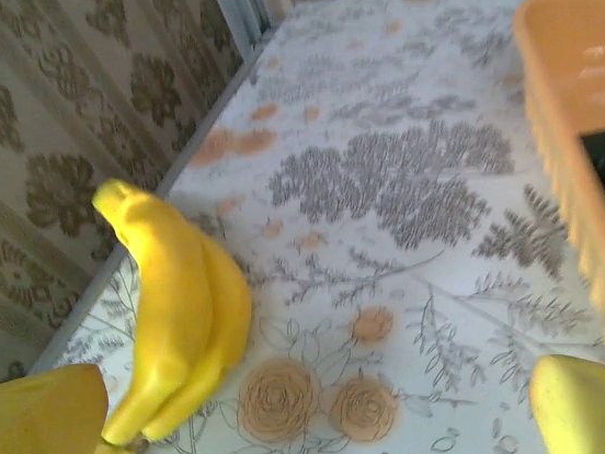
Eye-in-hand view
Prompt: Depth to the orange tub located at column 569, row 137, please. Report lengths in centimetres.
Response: 15.9

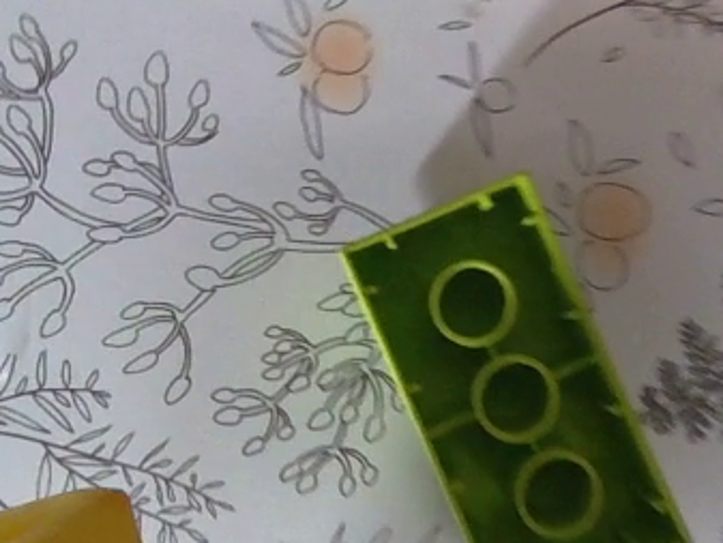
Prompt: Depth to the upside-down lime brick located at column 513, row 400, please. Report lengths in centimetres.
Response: 13.2

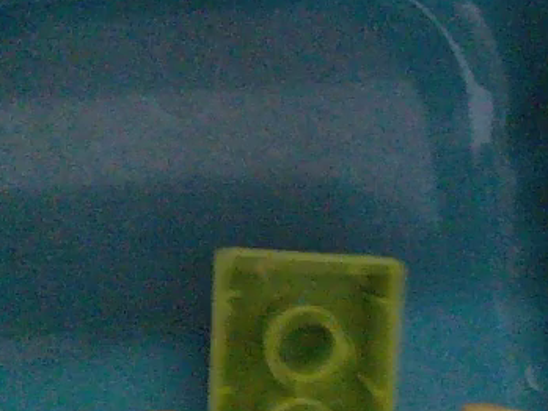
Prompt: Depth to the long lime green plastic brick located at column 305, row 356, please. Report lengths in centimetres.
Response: 10.6

